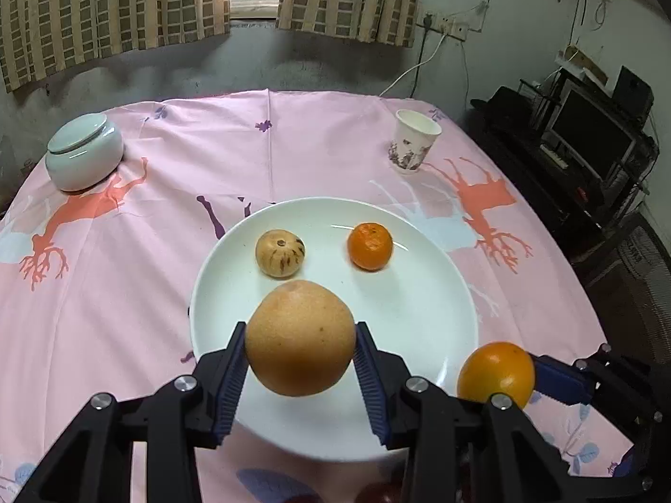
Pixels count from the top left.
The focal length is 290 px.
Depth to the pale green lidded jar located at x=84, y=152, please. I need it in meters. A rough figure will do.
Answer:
0.31 m
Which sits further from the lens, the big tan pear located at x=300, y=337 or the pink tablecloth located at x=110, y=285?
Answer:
The pink tablecloth
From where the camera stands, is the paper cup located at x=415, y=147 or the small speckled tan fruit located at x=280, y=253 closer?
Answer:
The small speckled tan fruit
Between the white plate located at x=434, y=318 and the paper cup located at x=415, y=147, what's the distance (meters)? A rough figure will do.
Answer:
0.25 m
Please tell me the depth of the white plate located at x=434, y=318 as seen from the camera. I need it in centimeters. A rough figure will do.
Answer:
26 cm
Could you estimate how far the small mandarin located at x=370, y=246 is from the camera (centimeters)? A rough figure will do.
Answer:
27 cm
